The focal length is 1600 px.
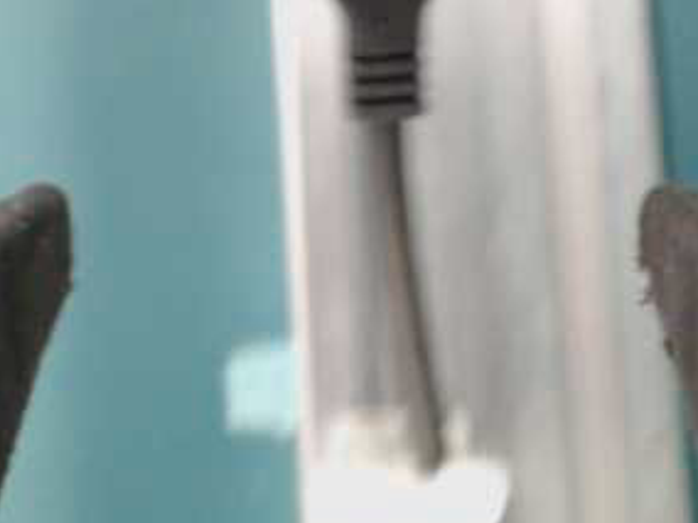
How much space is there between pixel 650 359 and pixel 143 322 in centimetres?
8.7

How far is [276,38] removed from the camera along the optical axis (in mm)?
284

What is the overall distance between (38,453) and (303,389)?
47mm

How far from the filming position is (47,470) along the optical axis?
27.7cm

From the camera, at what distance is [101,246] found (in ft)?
0.921

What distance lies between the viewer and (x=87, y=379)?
279 mm

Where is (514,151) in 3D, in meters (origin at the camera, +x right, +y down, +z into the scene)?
(0.028, -0.019, 0.271)

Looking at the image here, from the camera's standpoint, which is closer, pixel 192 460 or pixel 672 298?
pixel 672 298

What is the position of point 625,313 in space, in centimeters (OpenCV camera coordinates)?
(4.6, 0.9, 26.8)

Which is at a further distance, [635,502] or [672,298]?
[635,502]

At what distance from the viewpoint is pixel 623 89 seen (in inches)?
10.70

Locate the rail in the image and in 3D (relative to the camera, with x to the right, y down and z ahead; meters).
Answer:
(524, 278), at (0.030, 0.003, 0.269)

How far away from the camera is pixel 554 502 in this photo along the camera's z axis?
10.42 inches

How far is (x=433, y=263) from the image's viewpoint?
0.883 feet

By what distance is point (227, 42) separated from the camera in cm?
28.5

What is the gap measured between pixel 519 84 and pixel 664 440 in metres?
0.065

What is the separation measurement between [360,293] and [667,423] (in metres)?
0.055

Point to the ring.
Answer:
(416, 502)
